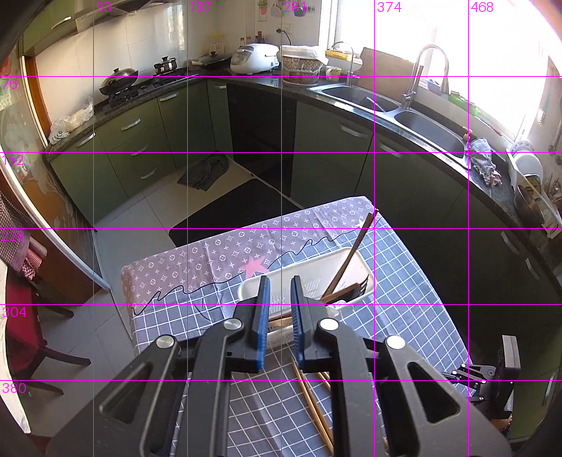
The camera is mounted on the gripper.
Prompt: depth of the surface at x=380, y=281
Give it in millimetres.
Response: 389 millimeters

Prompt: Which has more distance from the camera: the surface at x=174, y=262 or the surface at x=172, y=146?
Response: the surface at x=172, y=146

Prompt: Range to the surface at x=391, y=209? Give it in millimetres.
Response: 856 millimeters

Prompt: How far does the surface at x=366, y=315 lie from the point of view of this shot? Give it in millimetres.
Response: 347 millimeters

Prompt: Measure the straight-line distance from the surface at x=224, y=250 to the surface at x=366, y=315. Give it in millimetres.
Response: 302 millimeters

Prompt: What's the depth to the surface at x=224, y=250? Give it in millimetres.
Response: 427 millimeters

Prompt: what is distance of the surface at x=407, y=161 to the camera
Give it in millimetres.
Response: 673 millimeters

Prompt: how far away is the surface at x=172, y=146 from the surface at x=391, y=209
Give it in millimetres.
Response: 1566 millimeters

